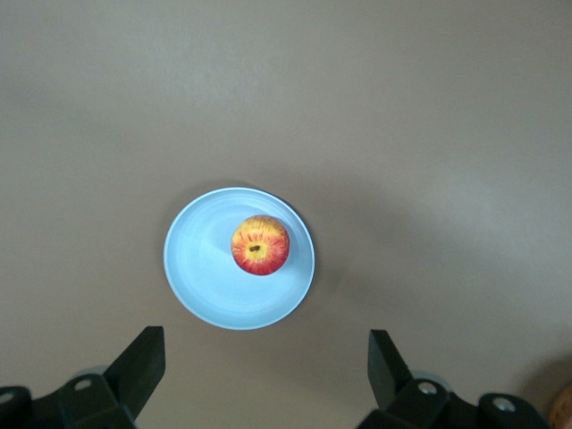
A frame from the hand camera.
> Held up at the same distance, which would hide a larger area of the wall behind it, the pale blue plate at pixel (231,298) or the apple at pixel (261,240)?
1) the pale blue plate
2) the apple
1
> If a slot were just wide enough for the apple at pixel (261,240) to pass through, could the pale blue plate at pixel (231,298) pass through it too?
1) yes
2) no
2
